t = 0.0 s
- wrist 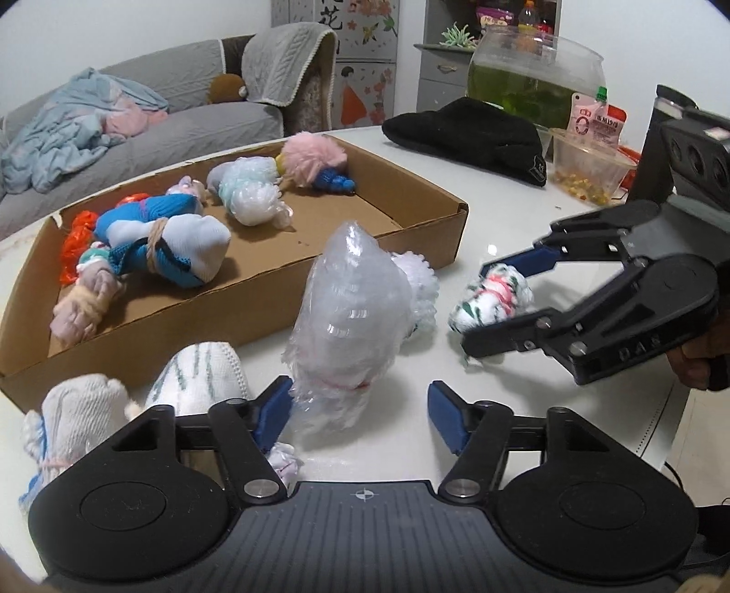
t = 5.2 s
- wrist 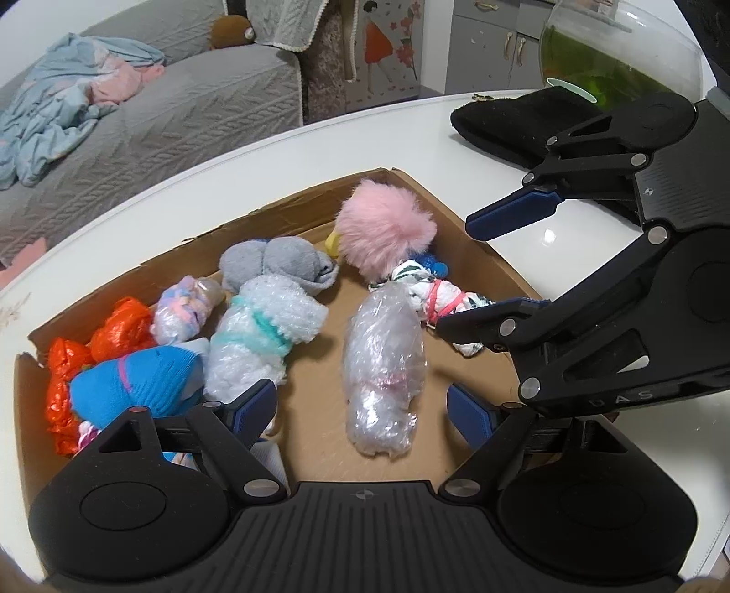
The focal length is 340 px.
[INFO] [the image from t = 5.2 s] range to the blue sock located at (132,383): 144 mm
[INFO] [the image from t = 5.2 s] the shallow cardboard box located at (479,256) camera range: 195 mm
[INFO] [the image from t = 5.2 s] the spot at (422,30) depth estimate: 1175 mm
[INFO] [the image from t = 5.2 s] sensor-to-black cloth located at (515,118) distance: 304 mm
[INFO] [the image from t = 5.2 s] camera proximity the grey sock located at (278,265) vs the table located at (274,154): the grey sock
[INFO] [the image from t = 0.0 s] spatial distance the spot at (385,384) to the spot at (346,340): 57 mm
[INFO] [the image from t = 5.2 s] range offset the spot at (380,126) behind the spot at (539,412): 284 mm
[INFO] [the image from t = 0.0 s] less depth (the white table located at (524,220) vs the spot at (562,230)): the spot at (562,230)
